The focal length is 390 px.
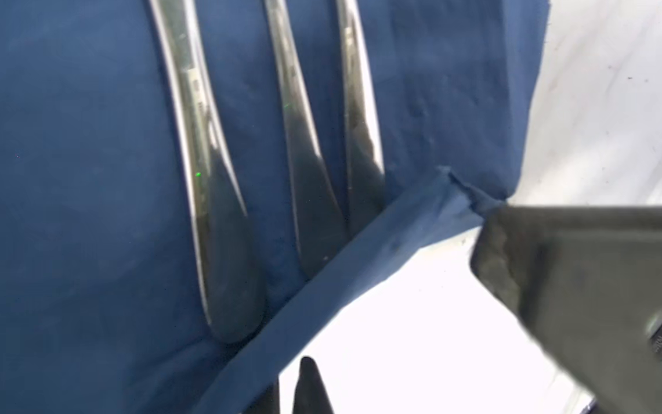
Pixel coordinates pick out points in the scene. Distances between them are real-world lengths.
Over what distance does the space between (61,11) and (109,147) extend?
26 millimetres

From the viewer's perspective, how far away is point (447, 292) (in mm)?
164

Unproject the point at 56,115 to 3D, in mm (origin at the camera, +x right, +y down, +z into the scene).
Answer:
(-54, -17, 71)

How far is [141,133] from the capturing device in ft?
0.27

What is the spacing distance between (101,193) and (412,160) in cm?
9.0

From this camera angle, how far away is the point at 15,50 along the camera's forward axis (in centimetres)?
6.5

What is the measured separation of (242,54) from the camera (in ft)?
0.30

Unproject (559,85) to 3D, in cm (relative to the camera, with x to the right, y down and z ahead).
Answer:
(10.4, -5.4, 18.6)

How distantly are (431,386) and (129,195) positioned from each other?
13.8 cm

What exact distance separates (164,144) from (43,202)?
2.6cm

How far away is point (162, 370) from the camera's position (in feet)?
0.31

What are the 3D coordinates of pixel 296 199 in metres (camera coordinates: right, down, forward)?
(-0.010, -0.002, 0.108)

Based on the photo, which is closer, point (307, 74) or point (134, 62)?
point (134, 62)

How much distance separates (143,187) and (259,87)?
0.04m

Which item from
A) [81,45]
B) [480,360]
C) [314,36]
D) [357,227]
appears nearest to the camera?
[81,45]

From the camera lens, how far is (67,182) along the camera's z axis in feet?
0.24

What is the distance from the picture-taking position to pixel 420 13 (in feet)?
0.37

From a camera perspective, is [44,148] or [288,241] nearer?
[44,148]

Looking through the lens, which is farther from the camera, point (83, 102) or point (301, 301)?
point (301, 301)

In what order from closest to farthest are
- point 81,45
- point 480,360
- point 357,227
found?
point 81,45
point 357,227
point 480,360

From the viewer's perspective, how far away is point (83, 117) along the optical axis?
7.4cm

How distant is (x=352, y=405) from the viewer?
144 mm

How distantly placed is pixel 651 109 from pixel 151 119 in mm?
294
